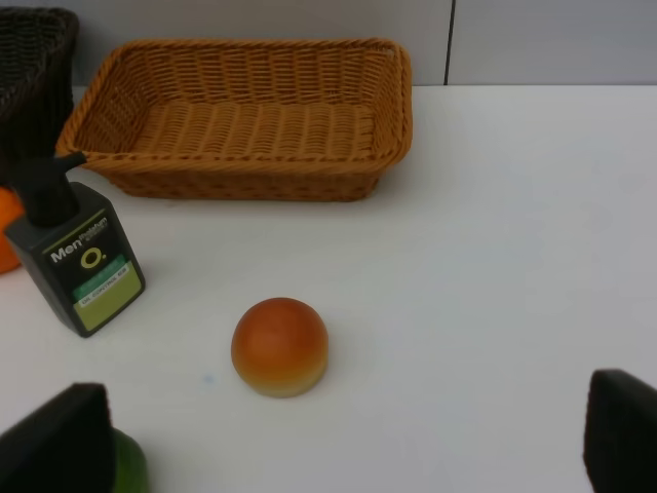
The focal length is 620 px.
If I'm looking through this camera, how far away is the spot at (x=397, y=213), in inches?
About 21 in from the camera.
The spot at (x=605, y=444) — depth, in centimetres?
Roughly 11 cm from the viewpoint.
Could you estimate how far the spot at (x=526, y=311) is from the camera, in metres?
Approximately 0.46 m.
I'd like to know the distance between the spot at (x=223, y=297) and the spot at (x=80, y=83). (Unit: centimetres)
approx 38 cm
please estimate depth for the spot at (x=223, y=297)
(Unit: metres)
About 0.49 m.
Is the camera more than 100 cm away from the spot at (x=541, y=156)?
No.
